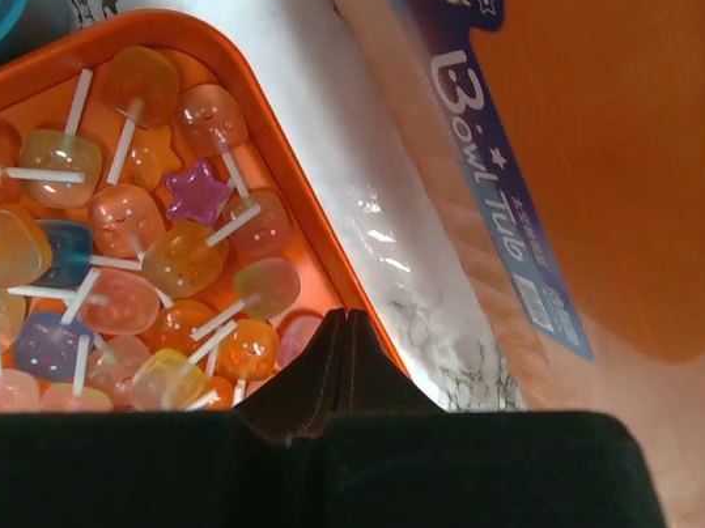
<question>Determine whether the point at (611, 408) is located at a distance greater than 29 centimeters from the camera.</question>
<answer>No</answer>
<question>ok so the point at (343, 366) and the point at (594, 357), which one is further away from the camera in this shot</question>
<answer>The point at (594, 357)</answer>
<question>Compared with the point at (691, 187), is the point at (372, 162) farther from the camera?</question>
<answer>Yes</answer>
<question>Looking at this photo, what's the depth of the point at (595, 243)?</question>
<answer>9.7 centimeters</answer>
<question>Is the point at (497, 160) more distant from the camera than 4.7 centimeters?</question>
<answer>Yes</answer>
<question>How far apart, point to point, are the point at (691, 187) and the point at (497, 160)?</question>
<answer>5.0 centimeters</answer>
